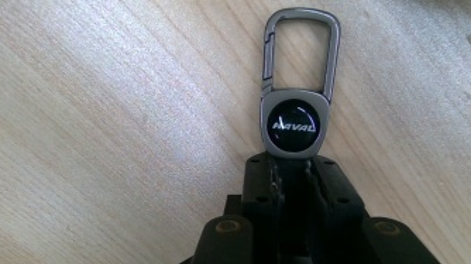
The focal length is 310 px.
- depth of the round black emblem
Tell me briefly.
- Depth: 78 mm.
- Width across the round black emblem, please. Tell me briefly.
- 14 mm, roughly.
